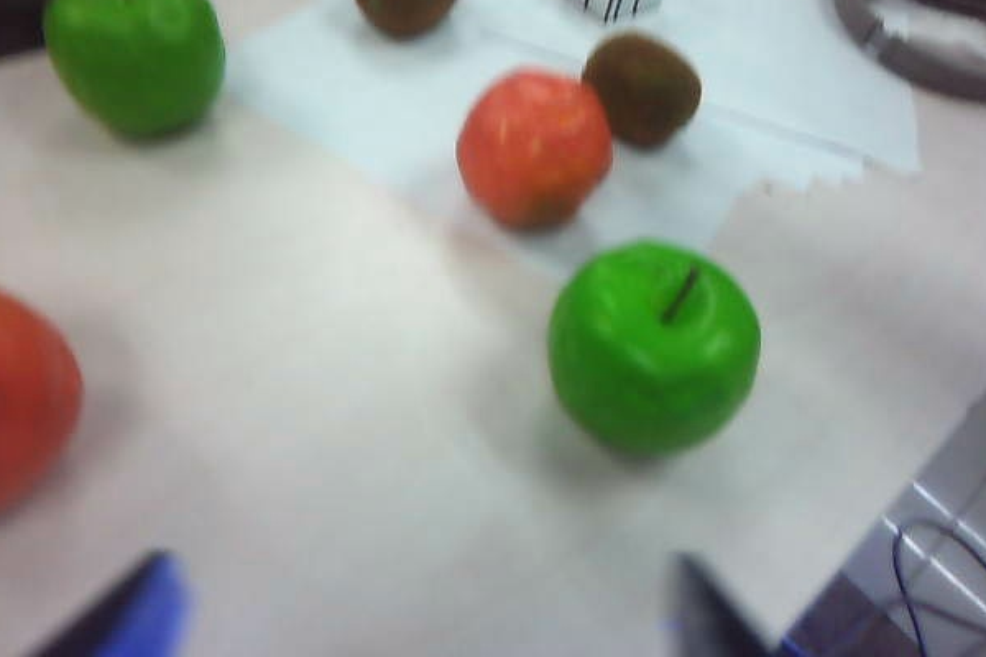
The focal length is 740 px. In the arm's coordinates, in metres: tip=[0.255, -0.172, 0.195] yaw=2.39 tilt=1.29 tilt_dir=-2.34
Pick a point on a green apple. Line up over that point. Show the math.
Green apple: pixel (653, 329)
Spot straight below the gripper: below the image
Error right in the image ≈ 0.075 m
Error up in the image ≈ 0.134 m
Image right, in the arm's axes = (cos(yaw), sin(yaw)) = (cos(2.39), sin(2.39)) = (-0.731, 0.683)
Image up, in the arm's axes = (-sin(yaw), cos(yaw)) = (-0.683, -0.731)
Move = error right × image right + error up × image up = 0.075 × (-0.731, 0.683) + 0.134 × (-0.683, -0.731) = (-0.146, -0.047) m
Goal = tip + move = (0.255, -0.172) + (-0.146, -0.047) = (0.109, -0.219) m
Length of the move = √((-0.146)² + (-0.047)²) = 0.153 m
Lined up before the move (within 0.02 m)? 0.153 ≥ 0.02, so no
